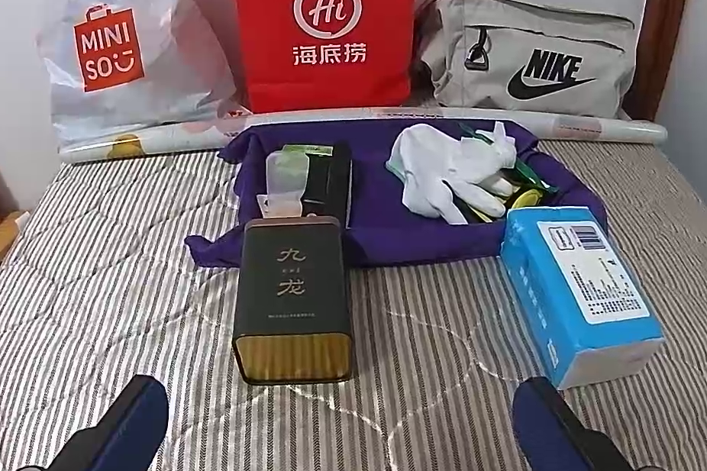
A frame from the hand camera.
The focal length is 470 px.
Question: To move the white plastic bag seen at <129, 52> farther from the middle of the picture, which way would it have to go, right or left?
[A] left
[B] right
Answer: [A] left

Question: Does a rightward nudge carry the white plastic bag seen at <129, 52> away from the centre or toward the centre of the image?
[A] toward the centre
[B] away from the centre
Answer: [A] toward the centre

